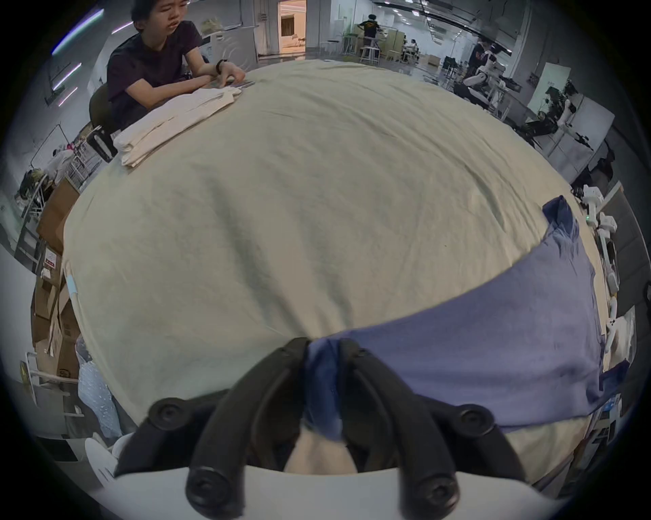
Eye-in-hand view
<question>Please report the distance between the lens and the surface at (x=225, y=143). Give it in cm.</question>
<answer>Roughly 19 cm</answer>
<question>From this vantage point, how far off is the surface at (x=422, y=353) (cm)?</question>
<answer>Roughly 11 cm</answer>
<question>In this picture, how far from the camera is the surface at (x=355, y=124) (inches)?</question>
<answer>Roughly 8 in</answer>
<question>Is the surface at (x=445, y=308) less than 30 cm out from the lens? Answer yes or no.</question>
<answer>Yes</answer>
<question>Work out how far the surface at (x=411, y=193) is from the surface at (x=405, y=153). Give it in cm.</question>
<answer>Roughly 7 cm</answer>
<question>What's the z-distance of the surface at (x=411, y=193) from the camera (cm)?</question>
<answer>Roughly 16 cm</answer>
